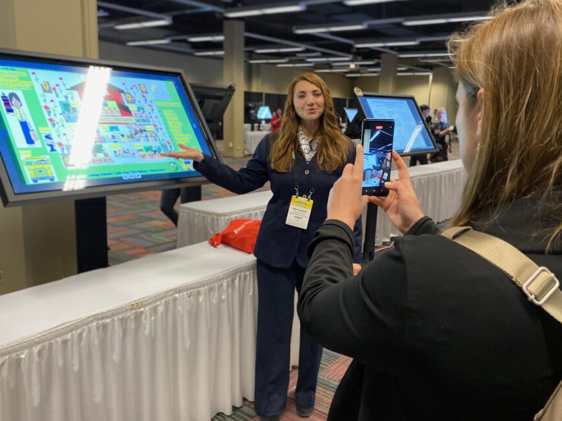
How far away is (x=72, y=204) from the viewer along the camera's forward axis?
2038 mm

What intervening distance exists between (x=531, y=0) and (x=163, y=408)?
1608 millimetres

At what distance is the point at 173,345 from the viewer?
1.68 m

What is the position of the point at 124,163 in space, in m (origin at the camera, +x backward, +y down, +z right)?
(-1.70, -0.17, -0.56)

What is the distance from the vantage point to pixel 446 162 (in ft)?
19.0

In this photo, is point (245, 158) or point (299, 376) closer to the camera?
point (299, 376)

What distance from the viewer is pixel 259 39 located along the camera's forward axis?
45.8 ft

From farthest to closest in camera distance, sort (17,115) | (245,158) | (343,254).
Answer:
(245,158) > (17,115) > (343,254)

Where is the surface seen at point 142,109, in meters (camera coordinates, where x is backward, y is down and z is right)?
(-1.80, -0.38, -0.52)

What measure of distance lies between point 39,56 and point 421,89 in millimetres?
21730

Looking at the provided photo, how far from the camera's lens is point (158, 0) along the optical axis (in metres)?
9.37

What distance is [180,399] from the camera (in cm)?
175

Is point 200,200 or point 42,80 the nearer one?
point 42,80

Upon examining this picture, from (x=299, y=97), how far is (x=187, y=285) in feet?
2.74

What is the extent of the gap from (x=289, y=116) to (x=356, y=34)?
1179 cm

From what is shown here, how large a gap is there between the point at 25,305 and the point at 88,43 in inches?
45.3

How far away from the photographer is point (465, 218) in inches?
24.6

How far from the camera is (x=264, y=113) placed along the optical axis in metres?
16.8

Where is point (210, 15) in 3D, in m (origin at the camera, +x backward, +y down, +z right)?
(-10.80, -4.47, -1.62)

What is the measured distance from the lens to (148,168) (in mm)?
1767

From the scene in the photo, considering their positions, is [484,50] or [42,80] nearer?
[484,50]

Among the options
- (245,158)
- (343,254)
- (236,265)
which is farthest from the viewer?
(245,158)

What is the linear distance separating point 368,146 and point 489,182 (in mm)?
691
